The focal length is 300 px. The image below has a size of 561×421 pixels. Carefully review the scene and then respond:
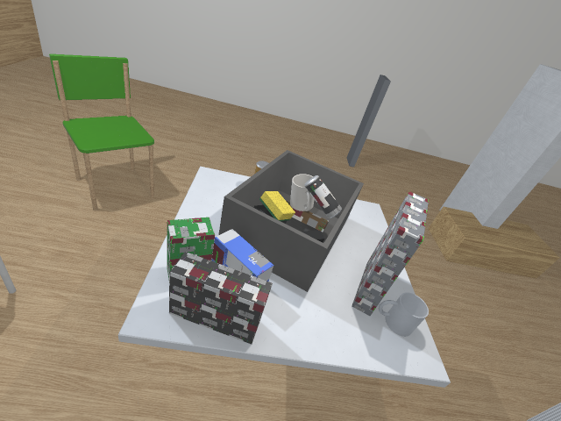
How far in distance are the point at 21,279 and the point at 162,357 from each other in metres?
0.847

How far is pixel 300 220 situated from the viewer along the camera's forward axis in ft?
3.422

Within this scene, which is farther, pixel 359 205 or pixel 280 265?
pixel 359 205

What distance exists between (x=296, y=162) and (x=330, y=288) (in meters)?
0.472

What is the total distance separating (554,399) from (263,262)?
81.19 inches

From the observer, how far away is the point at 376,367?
70.7 cm

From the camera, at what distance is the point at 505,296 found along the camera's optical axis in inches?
90.39

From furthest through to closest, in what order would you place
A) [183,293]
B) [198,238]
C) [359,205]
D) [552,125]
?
[552,125] → [359,205] → [198,238] → [183,293]

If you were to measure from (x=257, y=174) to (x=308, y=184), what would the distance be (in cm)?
15.8

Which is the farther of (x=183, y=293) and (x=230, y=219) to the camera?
(x=230, y=219)

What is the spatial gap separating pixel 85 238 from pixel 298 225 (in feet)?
4.820

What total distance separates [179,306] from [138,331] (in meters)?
0.096

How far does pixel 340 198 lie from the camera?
1.096 metres

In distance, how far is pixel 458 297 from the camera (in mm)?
2172

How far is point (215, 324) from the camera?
67.2 cm

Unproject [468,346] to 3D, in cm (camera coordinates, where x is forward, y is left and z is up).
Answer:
(185.1, -114.4, -83.0)

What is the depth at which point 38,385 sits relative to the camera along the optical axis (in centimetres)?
121.5

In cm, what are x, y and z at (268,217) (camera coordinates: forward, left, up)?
(78.0, 3.0, -1.7)

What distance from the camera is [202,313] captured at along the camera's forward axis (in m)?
0.662

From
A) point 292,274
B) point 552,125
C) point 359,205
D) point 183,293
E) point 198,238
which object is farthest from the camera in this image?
point 552,125

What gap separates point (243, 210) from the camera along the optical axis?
2.615 ft

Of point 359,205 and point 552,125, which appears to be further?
point 552,125

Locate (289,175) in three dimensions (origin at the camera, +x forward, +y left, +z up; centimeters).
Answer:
(114.6, -3.5, 13.0)
